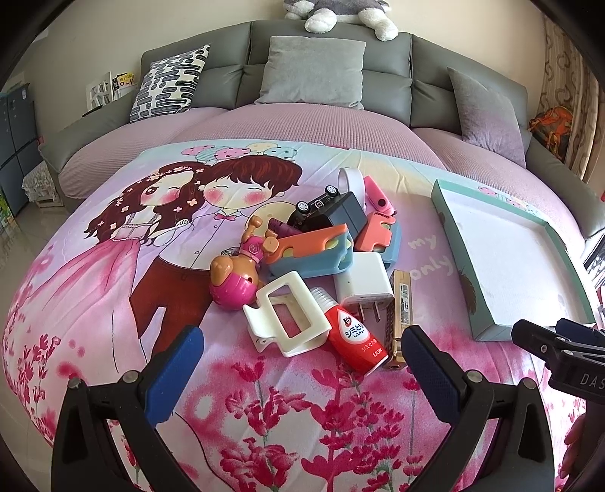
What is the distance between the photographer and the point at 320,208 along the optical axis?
21.6 centimetres

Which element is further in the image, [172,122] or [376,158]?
[172,122]

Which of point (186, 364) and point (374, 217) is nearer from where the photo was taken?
point (186, 364)

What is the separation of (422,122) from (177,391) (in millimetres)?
1126

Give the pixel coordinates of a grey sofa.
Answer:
[386, 68]

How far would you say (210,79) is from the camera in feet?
2.563

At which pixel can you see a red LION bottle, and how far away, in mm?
[355, 336], 144 mm

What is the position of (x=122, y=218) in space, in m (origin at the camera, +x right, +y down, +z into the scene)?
(-0.240, -0.056, 0.241)

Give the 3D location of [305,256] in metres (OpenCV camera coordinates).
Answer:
(0.003, -0.003, 0.173)

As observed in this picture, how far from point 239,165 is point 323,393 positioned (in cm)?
31.6

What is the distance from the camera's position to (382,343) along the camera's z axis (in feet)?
0.522

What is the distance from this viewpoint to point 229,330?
15.9 cm

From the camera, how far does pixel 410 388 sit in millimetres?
130

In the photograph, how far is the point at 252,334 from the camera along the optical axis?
0.156m

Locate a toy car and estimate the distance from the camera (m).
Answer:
[315, 204], 0.223 m

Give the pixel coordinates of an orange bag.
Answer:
(552, 125)

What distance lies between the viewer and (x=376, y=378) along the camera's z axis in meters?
0.139

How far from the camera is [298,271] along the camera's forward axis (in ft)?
0.573

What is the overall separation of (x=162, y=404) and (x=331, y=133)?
0.556 m

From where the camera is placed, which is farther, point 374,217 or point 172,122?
point 172,122

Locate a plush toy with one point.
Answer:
(340, 14)

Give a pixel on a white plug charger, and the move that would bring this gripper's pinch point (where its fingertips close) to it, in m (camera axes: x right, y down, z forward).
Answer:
(362, 285), offset (0.045, -0.017, 0.034)

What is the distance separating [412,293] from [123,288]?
0.268 metres
